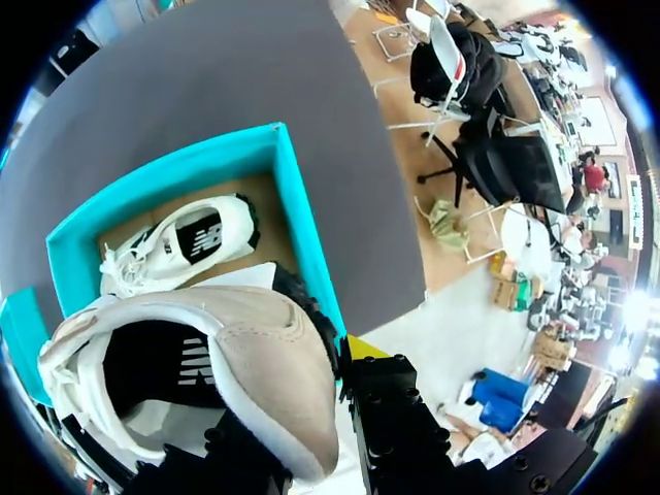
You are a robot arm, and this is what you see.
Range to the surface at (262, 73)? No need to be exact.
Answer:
Maybe 29 centimetres.
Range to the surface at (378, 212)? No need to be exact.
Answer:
Maybe 38 centimetres.
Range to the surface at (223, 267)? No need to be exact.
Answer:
Maybe 30 centimetres.
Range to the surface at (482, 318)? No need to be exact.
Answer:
Maybe 167 centimetres.
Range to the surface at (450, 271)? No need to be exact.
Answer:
Maybe 146 centimetres.
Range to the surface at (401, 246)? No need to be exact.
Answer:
Maybe 40 centimetres.
